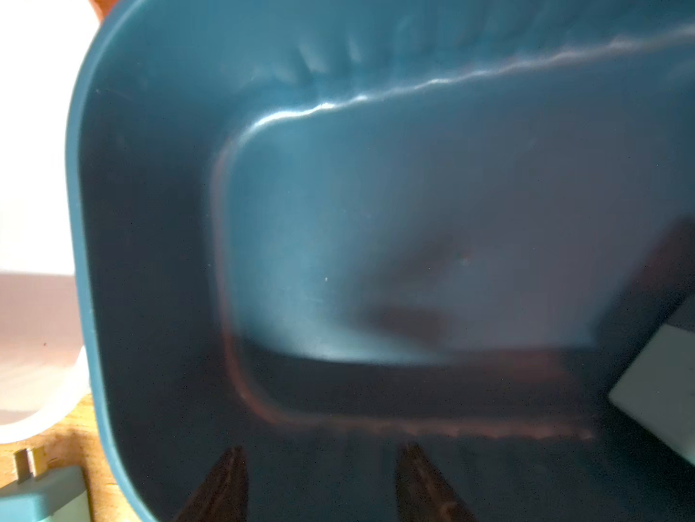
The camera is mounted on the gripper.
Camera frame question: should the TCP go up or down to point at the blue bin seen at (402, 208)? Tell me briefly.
Up, in the image.
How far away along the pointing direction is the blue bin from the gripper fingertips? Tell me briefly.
I'd say 0.075 metres.
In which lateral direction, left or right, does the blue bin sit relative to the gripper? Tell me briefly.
Right, judging by the image.
